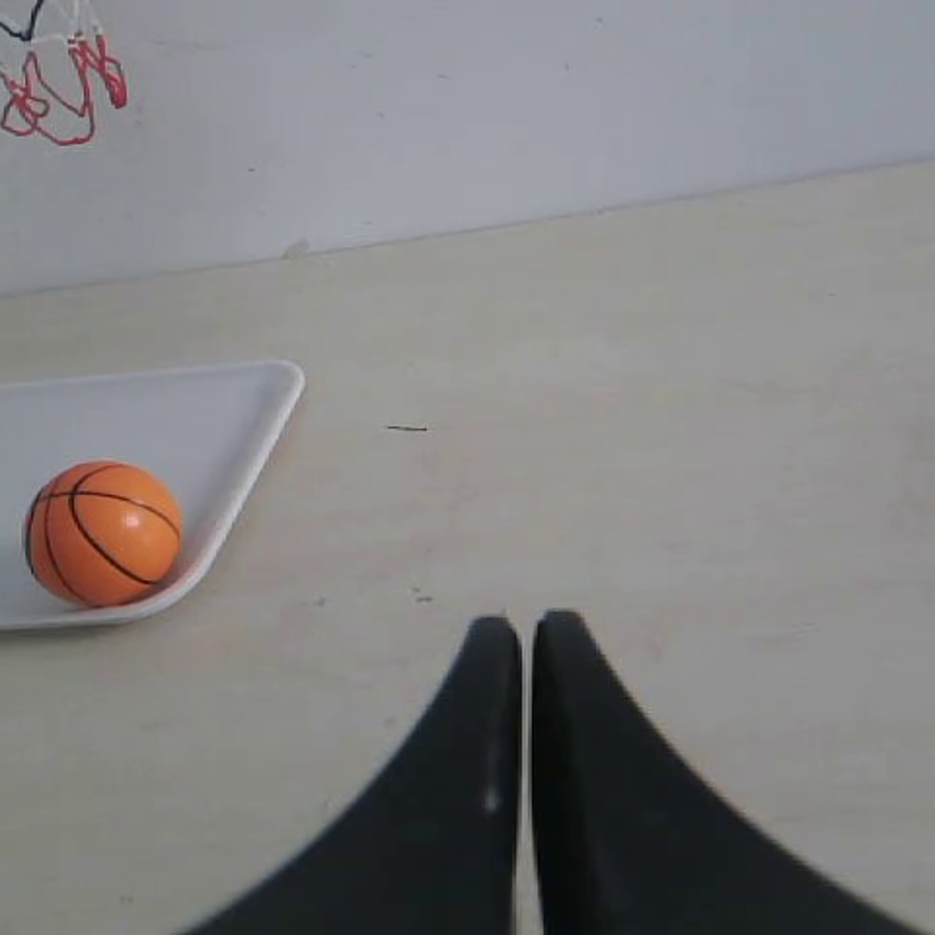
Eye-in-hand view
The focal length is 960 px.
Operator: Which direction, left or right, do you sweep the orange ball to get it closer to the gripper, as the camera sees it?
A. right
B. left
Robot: A
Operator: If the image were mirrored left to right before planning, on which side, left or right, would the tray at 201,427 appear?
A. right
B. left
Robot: A
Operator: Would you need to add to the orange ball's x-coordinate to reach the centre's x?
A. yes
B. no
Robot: A
